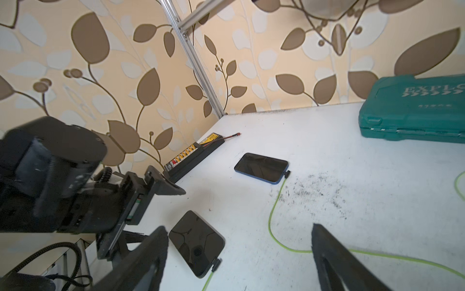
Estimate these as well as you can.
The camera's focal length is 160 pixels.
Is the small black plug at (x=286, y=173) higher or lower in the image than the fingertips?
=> higher
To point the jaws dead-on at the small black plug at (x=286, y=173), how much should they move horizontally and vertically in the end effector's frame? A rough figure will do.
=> 12 cm to the right and 15 cm down
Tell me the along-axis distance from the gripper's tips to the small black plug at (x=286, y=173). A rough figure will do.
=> 25 cm
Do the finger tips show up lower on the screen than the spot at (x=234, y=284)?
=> no
